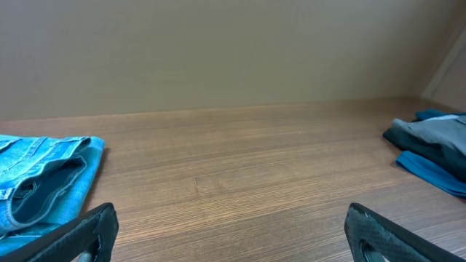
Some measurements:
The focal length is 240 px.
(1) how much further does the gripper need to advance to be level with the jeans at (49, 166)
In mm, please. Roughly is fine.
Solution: 172
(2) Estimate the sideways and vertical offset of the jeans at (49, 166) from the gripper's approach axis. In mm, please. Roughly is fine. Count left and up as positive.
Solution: [230, -95]
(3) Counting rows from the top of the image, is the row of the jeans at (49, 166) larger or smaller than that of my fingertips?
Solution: smaller
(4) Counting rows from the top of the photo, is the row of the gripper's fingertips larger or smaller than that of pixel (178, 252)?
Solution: smaller
